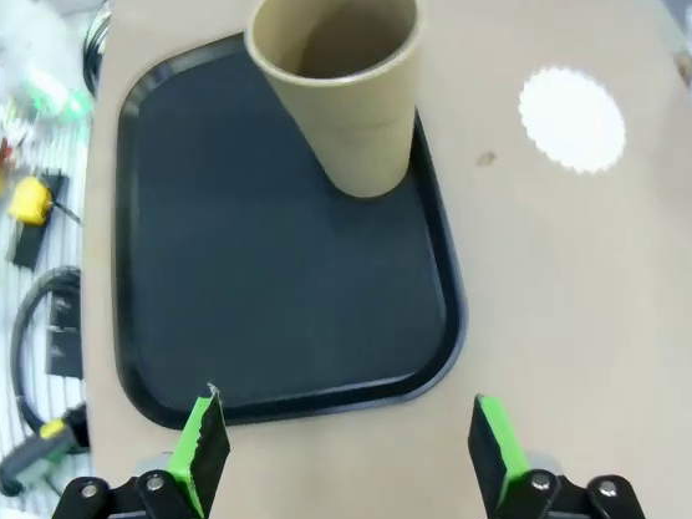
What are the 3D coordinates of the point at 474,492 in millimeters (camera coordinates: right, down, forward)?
(90, 159, 274)

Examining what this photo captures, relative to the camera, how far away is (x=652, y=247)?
0.299m

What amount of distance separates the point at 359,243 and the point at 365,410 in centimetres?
11.8

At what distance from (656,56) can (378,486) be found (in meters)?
0.459

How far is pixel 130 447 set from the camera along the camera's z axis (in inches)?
12.03

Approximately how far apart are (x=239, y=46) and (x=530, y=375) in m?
0.376

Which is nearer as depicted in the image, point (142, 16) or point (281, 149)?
point (281, 149)

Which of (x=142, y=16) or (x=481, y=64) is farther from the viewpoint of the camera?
(x=142, y=16)

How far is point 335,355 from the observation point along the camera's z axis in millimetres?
309

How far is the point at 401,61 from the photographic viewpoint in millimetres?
181

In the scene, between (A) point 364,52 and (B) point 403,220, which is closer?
(A) point 364,52

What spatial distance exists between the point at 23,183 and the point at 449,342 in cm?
61.3

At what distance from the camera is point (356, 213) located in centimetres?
33.3

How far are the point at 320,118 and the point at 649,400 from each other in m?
0.300

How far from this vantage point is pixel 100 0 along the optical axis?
0.656 metres

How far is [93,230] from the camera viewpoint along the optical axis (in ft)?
1.186

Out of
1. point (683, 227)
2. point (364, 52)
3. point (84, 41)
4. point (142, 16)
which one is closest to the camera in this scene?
point (364, 52)

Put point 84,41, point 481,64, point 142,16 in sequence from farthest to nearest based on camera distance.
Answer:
point 84,41 → point 142,16 → point 481,64

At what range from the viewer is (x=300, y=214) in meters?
0.339

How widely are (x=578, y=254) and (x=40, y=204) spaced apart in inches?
25.35

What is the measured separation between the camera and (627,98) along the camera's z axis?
13.04 inches

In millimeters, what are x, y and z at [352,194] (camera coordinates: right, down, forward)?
(5, -48, 333)

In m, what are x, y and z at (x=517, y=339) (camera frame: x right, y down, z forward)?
(0.120, 0.055, 0.299)
